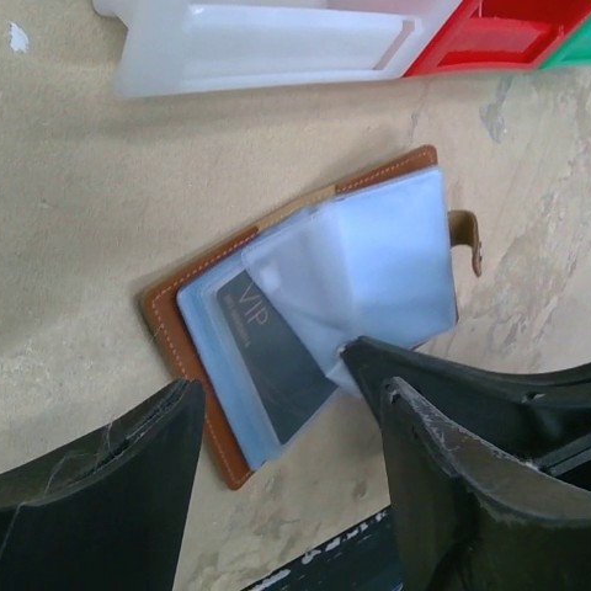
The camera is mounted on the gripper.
<question>Which is closer, the brown card holder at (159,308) or the dark card, to the gripper fingertips?</question>
<answer>the brown card holder</answer>
